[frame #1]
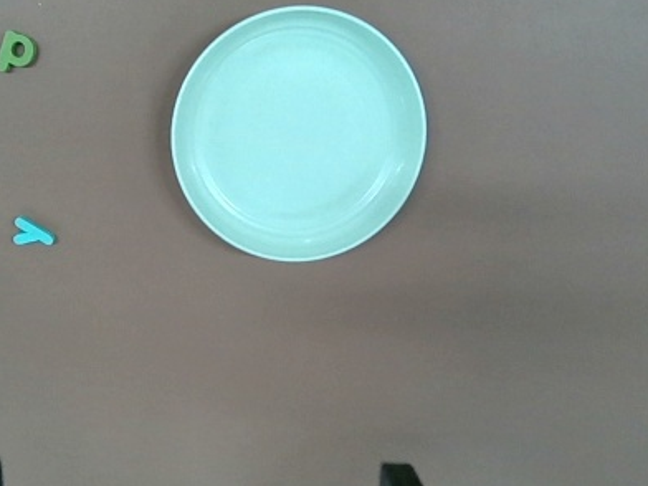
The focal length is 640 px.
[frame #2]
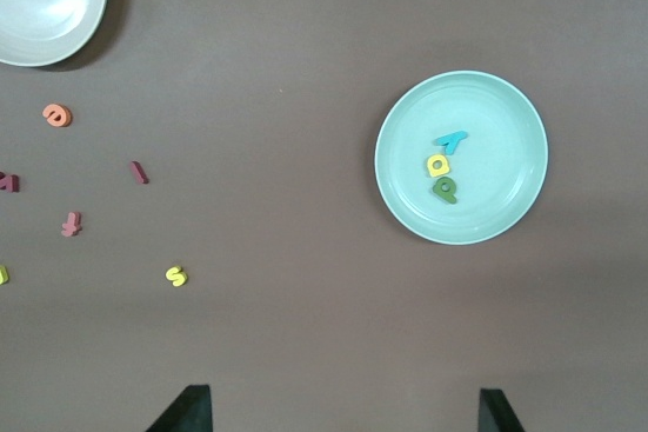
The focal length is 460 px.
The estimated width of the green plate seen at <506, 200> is 19.9 centimeters.
